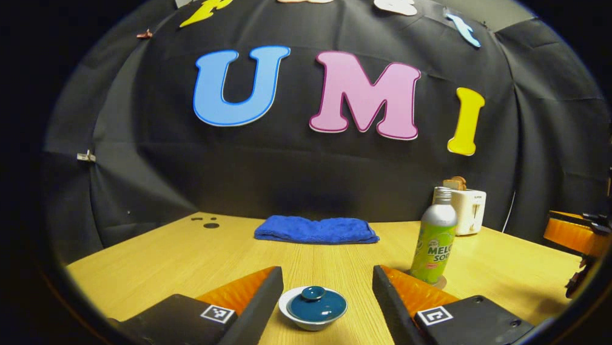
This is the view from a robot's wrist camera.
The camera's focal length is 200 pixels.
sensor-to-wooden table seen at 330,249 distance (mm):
466
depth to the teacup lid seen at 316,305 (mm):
165
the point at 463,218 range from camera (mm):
482
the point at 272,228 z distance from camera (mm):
569
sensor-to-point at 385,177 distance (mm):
667
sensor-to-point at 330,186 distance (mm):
677
